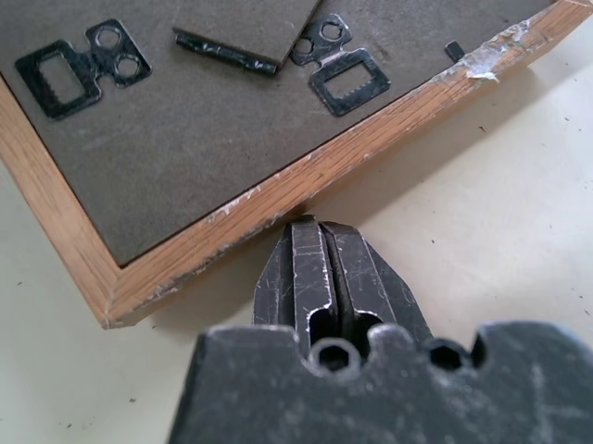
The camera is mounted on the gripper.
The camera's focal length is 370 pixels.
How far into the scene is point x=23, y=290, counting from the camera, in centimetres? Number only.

11

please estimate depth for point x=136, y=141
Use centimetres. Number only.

9

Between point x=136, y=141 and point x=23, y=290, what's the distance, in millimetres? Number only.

59

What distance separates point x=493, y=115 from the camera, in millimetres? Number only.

132

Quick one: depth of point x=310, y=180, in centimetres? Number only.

9

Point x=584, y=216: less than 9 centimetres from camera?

No

